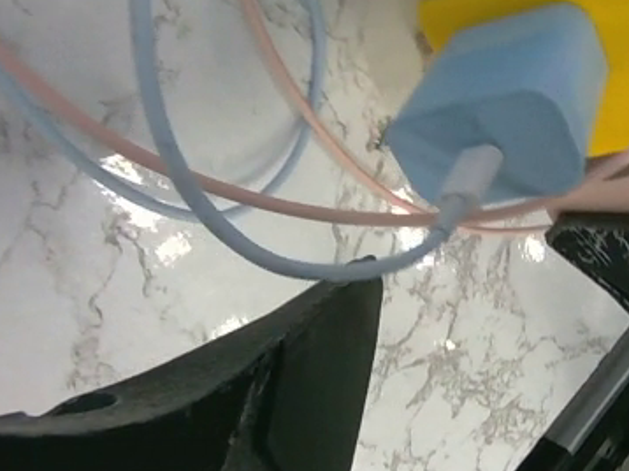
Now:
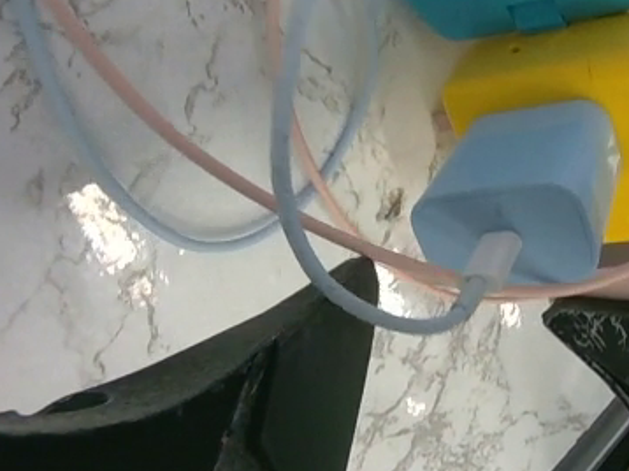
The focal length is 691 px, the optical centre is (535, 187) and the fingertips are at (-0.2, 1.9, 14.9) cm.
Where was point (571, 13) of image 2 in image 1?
out of view
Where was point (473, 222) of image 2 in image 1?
[450, 138]
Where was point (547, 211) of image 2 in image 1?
[527, 120]
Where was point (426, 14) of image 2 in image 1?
out of view
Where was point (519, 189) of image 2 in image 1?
[495, 100]
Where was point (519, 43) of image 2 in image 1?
out of view
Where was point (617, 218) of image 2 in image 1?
[604, 123]
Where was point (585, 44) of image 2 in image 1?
out of view
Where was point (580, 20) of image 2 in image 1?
out of view
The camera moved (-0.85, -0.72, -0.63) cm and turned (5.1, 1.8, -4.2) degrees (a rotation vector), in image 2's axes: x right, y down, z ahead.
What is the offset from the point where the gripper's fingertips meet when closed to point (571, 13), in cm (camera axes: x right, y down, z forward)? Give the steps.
In image 1: out of view, so can't triangulate
Depth ≈ 19.2 cm
Right of the camera = (x − centre x) × depth / focal length = (571 − 535) × 19.2 / 691 = 1.0 cm
Down from the camera = (y − centre y) × depth / focal length = (13 − 187) × 19.2 / 691 = -4.8 cm
Offset = (right, down, depth) − fingertips = (1.0, -4.8, 19.2) − (-0.2, 1.9, 14.9) = (1.2, -6.7, 4.3) cm
Between the fingers? no
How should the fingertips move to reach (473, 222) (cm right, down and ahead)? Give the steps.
In image 1: (450, 138)
Lens distortion: small
Without the rotation = (450, 138) rotated by (-5.1, -1.8, 4.2) degrees = (430, 193)
Parallax in x = 430 − 473 = -43 px
Pixels from centre = 430 − 535 = -105 px
Depth = (focal length × move right − pixels from centre × move ahead) / parallax = (691 × (-0.85) − (-105) × (-0.63)) / (-43) = (-587.35 − 66.15) / (-43) = -653.5 / (-43) = 15.2 cm
Right of the camera = (x − centre x) × depth / focal length = (473 − 535) × 15.2 / 691 = -1.4 cm
Down from the camera = (y − centre y) × depth / focal length = (222 − 187) × 15.2 / 691 = 0.8 cm
Offset = (right, down, depth) − fingertips = (-1.4, 0.8, 15.2) − (-0.2, 1.9, 14.9) = (-1.2, -1.1, 0.3) cm
Between the fingers? maybe
